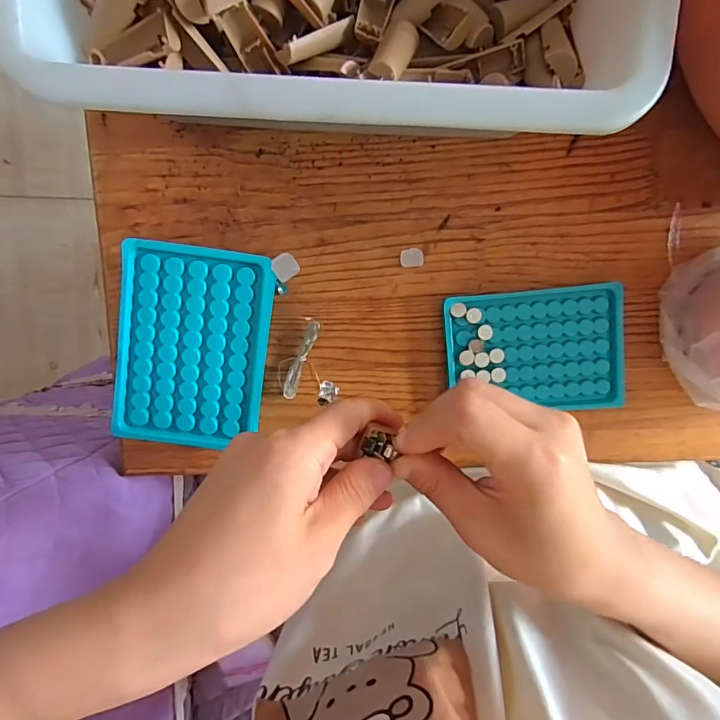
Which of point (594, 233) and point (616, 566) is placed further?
point (594, 233)

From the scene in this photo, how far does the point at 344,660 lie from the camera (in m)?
0.263

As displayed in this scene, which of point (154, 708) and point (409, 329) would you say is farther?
point (154, 708)

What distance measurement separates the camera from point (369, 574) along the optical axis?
31.3 cm

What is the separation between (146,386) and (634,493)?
1.201ft

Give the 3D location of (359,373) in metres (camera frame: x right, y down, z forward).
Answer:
(0.000, 0.010, 0.370)

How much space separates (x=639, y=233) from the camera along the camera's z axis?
35.8 centimetres

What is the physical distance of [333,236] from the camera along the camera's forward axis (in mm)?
356

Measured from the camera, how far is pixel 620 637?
23.2 cm

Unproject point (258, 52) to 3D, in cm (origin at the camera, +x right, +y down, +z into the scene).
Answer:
(-5.6, -17.1, 26.2)

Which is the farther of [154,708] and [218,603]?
[154,708]

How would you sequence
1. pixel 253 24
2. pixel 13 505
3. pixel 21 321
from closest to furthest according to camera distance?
1. pixel 253 24
2. pixel 13 505
3. pixel 21 321

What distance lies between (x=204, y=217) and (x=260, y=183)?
49 millimetres

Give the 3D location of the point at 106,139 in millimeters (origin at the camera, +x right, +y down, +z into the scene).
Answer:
(-188, -163, 348)

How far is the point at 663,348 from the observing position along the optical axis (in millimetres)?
355

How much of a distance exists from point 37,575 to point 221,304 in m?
0.201

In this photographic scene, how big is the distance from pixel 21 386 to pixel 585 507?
105.8cm

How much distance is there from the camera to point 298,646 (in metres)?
0.265

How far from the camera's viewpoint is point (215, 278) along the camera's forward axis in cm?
31.0

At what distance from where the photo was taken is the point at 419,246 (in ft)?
1.169

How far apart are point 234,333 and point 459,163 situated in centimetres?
20.6

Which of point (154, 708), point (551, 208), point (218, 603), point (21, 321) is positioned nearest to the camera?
point (218, 603)

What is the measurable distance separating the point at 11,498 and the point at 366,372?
0.831 ft
